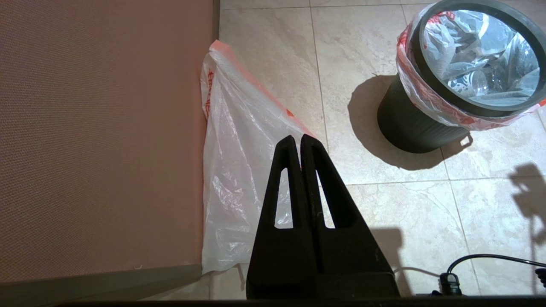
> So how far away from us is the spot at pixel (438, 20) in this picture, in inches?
approximately 21.3 inches
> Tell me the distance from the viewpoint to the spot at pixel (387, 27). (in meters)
approximately 0.885 meters
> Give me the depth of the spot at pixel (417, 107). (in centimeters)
approximately 53.3 centimeters
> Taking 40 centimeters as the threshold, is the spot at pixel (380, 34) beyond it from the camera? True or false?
true
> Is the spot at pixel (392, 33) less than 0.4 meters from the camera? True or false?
false
